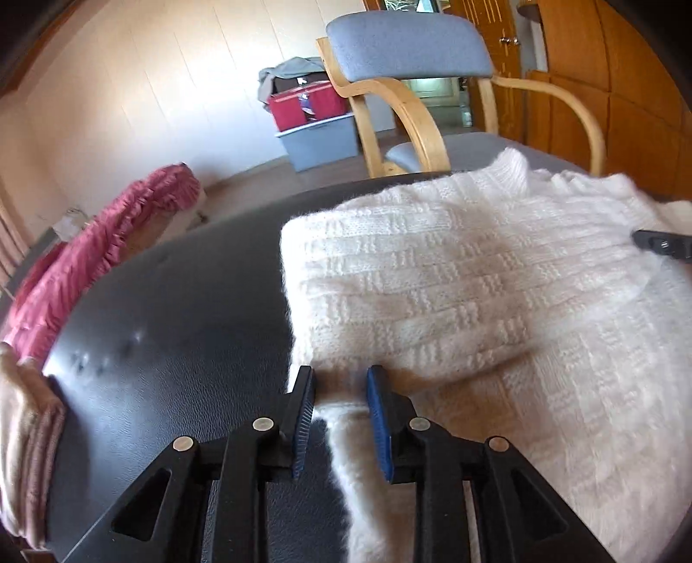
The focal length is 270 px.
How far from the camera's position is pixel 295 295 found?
0.14m

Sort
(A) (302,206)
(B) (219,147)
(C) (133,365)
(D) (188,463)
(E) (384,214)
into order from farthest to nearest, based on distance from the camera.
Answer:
(B) (219,147) → (A) (302,206) → (C) (133,365) → (E) (384,214) → (D) (188,463)

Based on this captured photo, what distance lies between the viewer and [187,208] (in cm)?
138.2

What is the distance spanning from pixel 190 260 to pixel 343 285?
9.06 inches

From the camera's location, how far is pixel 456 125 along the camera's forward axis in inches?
81.99

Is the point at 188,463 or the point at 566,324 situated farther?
the point at 566,324

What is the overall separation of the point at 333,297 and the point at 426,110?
30.9cm

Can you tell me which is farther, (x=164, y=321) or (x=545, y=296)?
(x=164, y=321)

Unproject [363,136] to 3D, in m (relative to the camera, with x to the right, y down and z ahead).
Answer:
(0.056, -0.422, 0.576)

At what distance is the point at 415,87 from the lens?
2251 millimetres

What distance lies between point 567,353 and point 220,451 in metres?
0.17

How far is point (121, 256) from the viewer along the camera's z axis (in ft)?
2.64

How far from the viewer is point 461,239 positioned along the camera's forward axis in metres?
0.15

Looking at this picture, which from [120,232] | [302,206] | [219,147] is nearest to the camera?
[302,206]

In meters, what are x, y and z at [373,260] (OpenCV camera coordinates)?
(0.018, -0.023, 0.144)

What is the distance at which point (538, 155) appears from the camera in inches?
16.84

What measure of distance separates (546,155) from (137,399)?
841 mm

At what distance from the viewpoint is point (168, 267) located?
0.937 ft

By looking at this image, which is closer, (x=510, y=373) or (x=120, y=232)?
(x=510, y=373)

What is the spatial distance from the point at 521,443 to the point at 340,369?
3.91 inches

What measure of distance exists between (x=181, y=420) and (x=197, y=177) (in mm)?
2596

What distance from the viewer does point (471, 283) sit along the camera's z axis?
129 millimetres

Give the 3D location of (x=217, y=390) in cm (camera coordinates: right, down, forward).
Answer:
(-8.3, 5.8, 15.8)
